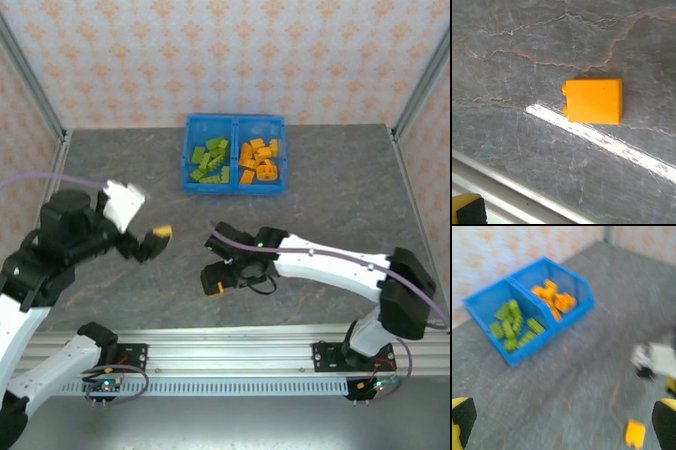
Prompt: How far in the gripper's pointing direction does the rail at 488,172 lie beyond the fingertips?
Response: approximately 113 mm

Prompt: For the next grasp on the rail at 488,172, shift left or shift right?
Response: left

